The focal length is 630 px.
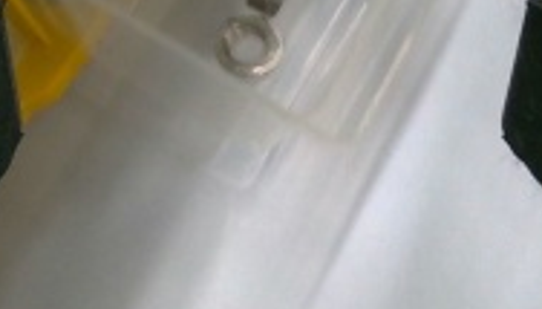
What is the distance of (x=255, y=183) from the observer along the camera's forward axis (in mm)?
240

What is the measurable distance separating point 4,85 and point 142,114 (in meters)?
0.147

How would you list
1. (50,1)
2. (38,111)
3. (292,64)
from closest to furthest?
(50,1) → (38,111) → (292,64)

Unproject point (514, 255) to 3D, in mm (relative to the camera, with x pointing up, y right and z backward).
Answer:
(-37, 91, -247)

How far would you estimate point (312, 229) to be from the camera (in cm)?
24.0

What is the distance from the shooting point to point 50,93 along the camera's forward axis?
217mm

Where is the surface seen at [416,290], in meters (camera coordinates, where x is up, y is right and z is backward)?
(-0.049, 0.053, -0.241)

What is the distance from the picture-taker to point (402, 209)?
24.5cm

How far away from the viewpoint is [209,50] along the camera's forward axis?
244 mm

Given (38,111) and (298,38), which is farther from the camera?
(298,38)

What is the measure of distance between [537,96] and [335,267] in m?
0.152

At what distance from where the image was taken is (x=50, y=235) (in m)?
0.228

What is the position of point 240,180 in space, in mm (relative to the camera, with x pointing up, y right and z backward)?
(-9, -12, -239)

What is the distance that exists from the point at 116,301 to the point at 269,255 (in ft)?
0.189

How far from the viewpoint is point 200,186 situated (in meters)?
0.237

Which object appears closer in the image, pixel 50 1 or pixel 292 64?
pixel 50 1

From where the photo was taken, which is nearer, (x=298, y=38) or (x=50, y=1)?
(x=50, y=1)

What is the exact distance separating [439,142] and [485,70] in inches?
1.44

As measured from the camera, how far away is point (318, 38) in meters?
0.251

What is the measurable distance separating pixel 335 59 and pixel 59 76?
0.351ft

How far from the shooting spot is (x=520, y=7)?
0.263 meters

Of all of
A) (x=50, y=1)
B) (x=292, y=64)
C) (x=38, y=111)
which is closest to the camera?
(x=50, y=1)

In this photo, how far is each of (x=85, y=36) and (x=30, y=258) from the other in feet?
0.293
